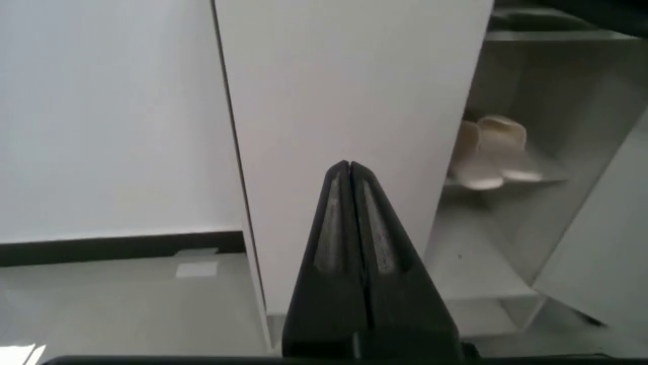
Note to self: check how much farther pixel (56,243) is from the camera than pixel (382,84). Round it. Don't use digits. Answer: Thirty-nine centimetres.
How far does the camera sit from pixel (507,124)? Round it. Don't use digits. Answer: Fifty-two centimetres.
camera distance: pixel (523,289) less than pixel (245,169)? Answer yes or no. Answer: No.
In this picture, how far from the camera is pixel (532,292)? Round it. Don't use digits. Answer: Fifty-five centimetres.
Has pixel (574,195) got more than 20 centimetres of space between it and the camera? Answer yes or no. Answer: Yes.
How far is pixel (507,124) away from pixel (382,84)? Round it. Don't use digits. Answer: Thirty centimetres.
